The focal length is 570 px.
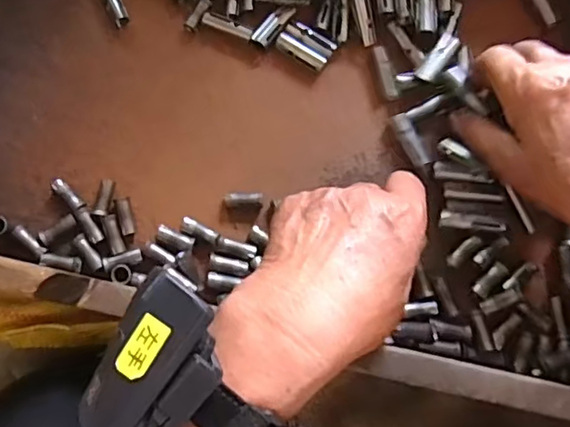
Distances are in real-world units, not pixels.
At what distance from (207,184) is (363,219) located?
0.406 feet

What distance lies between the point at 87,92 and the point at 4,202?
94 millimetres

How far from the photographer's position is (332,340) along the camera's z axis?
26.4 centimetres

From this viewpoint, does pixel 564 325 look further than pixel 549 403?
Yes

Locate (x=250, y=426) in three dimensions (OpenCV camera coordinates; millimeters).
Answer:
(-16, 86, 245)

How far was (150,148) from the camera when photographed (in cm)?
37.6

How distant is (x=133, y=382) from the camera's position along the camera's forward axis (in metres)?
0.226

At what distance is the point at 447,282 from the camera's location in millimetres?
375

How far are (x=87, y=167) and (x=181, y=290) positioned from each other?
0.545 ft

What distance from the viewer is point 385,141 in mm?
388

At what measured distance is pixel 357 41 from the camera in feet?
1.284

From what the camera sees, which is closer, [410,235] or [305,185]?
[410,235]

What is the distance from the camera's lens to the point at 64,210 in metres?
0.357

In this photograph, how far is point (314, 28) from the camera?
0.387m

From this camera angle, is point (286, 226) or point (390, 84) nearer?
point (286, 226)

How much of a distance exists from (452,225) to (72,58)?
0.277 meters

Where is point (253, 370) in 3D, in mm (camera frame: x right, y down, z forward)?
(-15, 67, 255)

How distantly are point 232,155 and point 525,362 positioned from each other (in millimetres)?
214

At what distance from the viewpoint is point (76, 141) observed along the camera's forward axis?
36.6 cm

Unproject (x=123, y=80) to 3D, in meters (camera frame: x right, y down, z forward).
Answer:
(-0.114, -0.094, 0.378)

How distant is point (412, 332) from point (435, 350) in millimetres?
16
